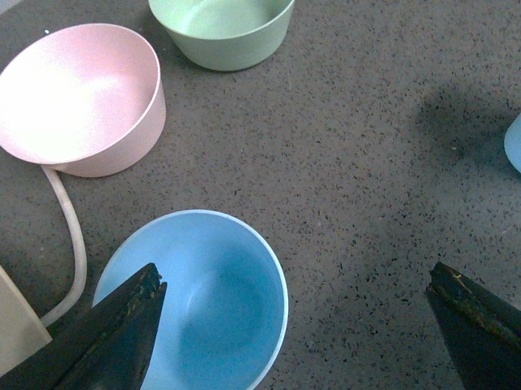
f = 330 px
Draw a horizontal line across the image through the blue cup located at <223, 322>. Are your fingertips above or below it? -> above
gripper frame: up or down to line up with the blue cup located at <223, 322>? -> down
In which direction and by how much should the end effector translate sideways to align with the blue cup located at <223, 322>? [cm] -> 3.2 to the left
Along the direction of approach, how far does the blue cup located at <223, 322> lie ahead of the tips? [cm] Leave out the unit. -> 5.8
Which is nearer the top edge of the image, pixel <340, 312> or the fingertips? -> the fingertips
